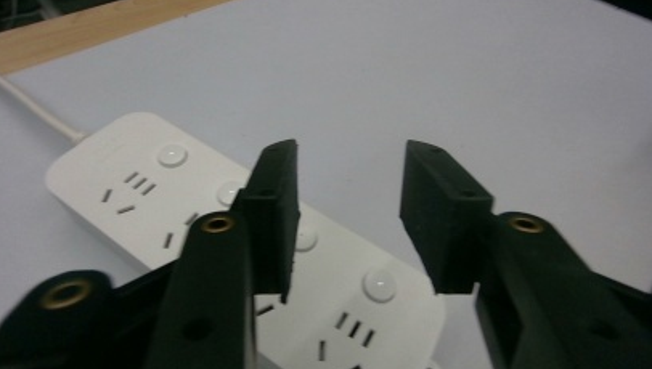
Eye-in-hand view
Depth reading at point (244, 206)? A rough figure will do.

81 mm

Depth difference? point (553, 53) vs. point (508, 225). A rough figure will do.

256 mm

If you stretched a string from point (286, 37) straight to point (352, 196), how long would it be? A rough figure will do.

179 mm

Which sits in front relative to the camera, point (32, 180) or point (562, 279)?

point (562, 279)

